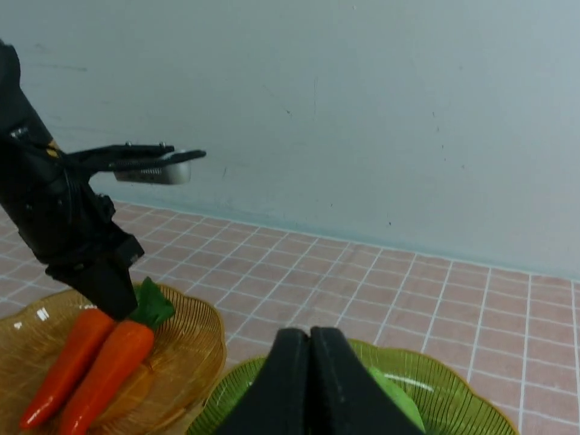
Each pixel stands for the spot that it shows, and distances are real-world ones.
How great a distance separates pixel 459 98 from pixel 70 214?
1.521 feet

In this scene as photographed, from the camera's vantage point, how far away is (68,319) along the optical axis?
0.581 metres

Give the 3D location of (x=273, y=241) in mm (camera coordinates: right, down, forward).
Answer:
(-24, 34, 785)

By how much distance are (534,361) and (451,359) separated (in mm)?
82

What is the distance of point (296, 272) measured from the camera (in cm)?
70.3

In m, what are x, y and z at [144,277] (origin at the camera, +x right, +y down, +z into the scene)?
(-0.184, 0.076, 0.695)

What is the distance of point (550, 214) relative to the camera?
0.672 meters

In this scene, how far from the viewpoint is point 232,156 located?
0.810m

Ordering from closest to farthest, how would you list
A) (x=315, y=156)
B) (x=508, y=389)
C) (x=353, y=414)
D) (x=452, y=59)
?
(x=353, y=414) → (x=508, y=389) → (x=452, y=59) → (x=315, y=156)

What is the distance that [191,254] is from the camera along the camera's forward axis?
747 millimetres

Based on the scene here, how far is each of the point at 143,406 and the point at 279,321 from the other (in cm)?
18.1

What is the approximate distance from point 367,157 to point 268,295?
0.230 metres

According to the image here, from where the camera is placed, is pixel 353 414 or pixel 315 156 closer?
pixel 353 414

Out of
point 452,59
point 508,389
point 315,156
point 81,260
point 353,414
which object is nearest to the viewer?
point 353,414

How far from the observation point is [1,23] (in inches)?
34.30

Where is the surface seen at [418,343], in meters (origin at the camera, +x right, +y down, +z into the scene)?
(0.135, 0.132, 0.570)

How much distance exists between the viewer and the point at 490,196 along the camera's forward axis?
69.2 cm

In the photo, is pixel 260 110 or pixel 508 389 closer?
pixel 508 389

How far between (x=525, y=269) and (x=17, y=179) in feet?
1.976

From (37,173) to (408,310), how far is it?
0.417 m

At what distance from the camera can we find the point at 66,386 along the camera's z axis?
1.579ft

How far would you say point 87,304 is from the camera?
604mm

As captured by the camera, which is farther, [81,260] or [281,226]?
[281,226]
